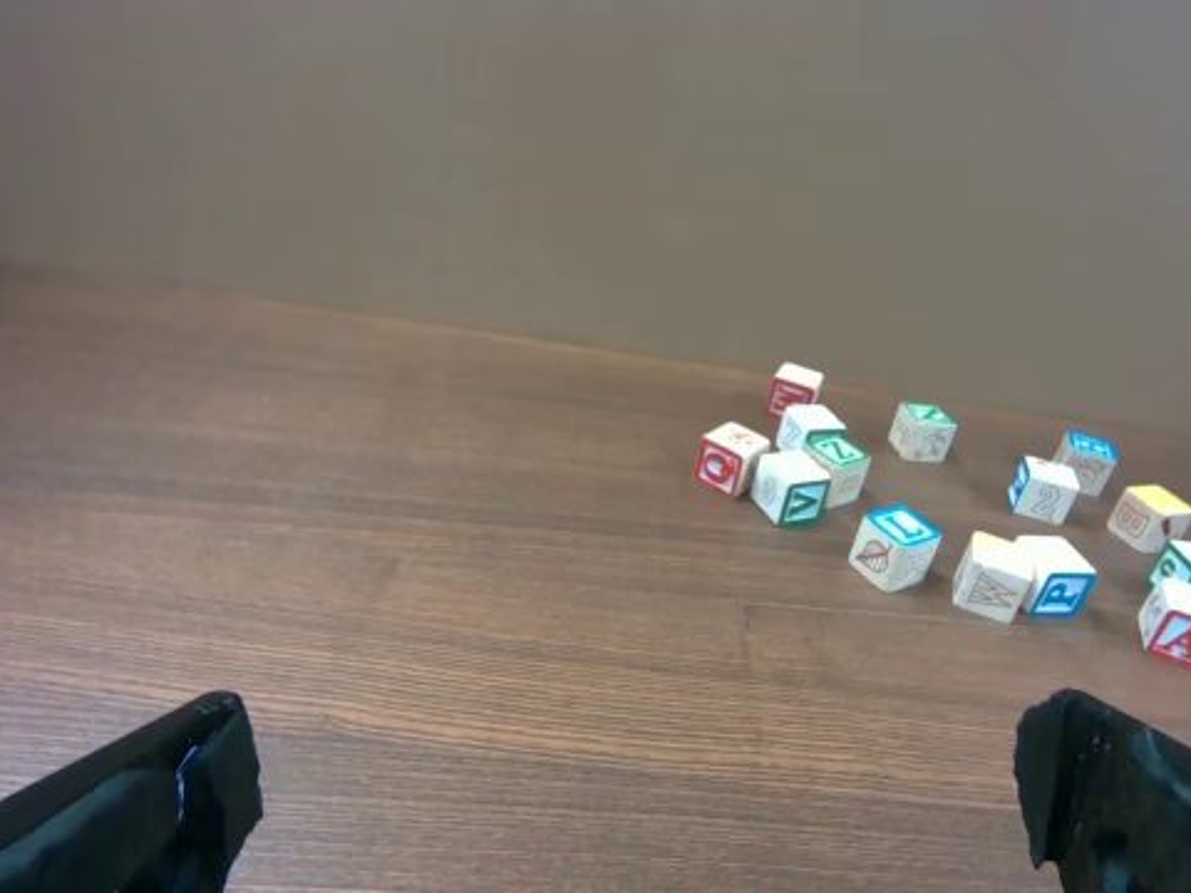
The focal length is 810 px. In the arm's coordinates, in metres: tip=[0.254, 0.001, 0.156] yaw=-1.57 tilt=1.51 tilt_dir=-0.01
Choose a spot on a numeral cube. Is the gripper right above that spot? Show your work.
Numeral cube: pixel (901, 537)
Where the gripper would land: below the image
Error right in the image ~ 0.152 m
Error up in the image ~ 0.264 m
Image right, in the arm's axes = (cos(yaw), sin(yaw)) = (cos(-1.57), sin(-1.57)) = (0.001, -1.000)
Image up, in the arm's axes = (-sin(yaw), cos(yaw)) = (1.000, 0.001)
Move = error right * image right + error up * image up = 0.152 * (0.001, -1.000) + 0.264 * (1.000, 0.001) = (0.264, -0.152) m
New position = tip + move = (0.254, 0.001) + (0.264, -0.152) = (0.518, -0.151) m
Distance to move = sqrt(0.264**2 + (-0.152)**2) = 0.305 m
Lined up (within 0.02 m)? 0.305 >= 0.02, so no
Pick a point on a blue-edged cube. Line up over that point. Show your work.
Blue-edged cube: pixel (1065, 574)
Where the gripper would land: below the image
Error right in the image ~ 0.236 m
Error up in the image ~ 0.253 m
Image right, in the arm's axes = (cos(yaw), sin(yaw)) = (cos(-1.57), sin(-1.57)) = (0.001, -1.000)
Image up, in the arm's axes = (-sin(yaw), cos(yaw)) = (1.000, 0.001)
Move = error right * image right + error up * image up = 0.236 * (0.001, -1.000) + 0.253 * (1.000, 0.001) = (0.253, -0.236) m
New position = tip + move = (0.254, 0.001) + (0.253, -0.236) = (0.507, -0.235) m
Distance to move = sqrt(0.253**2 + (-0.236)**2) = 0.346 m
Lined up before moving (within 0.02 m)? 0.346 >= 0.02, so no
